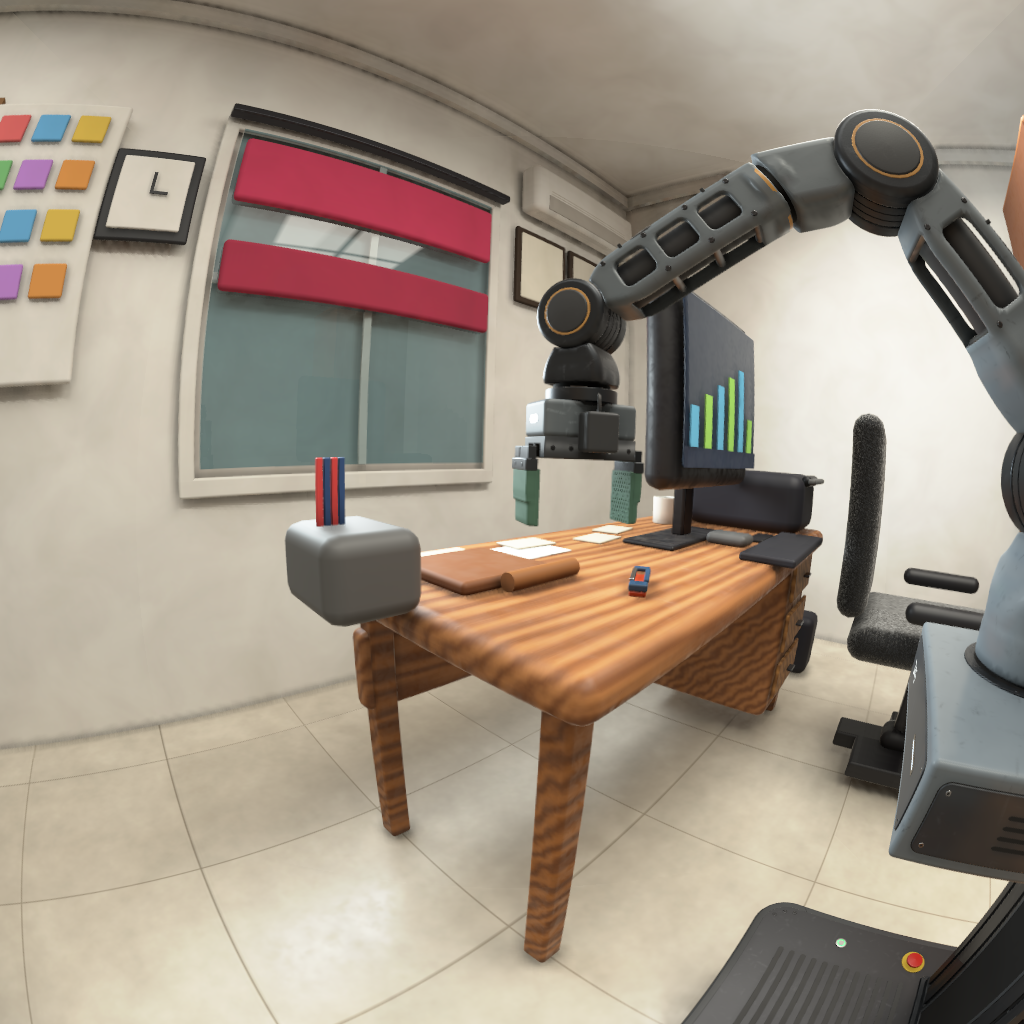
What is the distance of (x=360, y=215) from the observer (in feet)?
5.323

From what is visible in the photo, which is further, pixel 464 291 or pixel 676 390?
pixel 464 291

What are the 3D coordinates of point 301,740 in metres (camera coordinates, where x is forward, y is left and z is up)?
(1.458, 0.749, -0.814)

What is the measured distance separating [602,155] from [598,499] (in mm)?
2320

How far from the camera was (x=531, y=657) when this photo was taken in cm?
56.0

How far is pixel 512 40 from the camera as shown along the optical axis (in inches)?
57.26

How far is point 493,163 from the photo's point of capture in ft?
7.100

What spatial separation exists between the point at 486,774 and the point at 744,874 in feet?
2.776

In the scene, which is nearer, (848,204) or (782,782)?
(848,204)

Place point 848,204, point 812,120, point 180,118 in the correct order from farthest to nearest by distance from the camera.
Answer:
point 812,120 → point 180,118 → point 848,204

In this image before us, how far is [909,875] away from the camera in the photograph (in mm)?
680

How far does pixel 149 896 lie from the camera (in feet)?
2.083

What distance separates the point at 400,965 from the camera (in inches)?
25.57

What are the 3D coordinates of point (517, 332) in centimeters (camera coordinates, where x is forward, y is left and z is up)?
(244.5, -3.0, 96.3)

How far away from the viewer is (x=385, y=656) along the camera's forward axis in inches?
39.43

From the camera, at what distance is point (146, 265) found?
1.166 meters

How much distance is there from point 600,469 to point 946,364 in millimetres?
2282

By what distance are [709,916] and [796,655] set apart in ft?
5.046

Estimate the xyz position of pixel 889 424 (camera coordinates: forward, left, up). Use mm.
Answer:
(2027, -2072, 480)

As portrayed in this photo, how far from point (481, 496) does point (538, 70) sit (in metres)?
2.277

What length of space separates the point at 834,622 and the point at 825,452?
996 millimetres

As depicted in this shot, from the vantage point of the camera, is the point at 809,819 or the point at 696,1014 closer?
the point at 696,1014

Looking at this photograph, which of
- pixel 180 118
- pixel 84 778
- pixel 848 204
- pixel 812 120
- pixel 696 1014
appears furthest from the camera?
pixel 812 120
